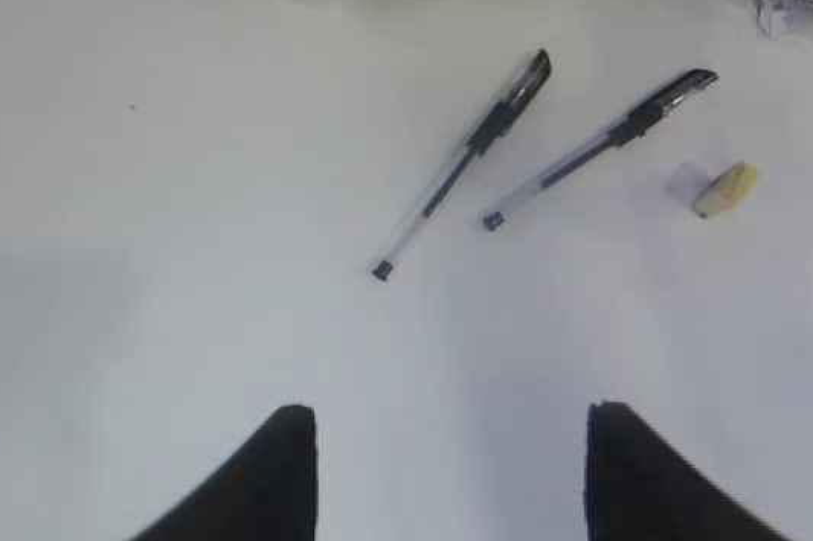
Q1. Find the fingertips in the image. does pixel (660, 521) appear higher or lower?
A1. lower

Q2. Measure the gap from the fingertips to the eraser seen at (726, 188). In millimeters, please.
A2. 293 mm

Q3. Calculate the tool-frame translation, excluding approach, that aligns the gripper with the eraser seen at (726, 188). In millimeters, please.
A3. 136 mm right, 27 mm down

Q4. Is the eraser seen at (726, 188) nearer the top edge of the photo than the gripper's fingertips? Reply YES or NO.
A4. YES

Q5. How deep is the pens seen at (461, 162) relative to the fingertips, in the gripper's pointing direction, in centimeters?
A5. 27.9 cm

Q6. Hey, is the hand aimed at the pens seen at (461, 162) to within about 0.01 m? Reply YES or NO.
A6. NO

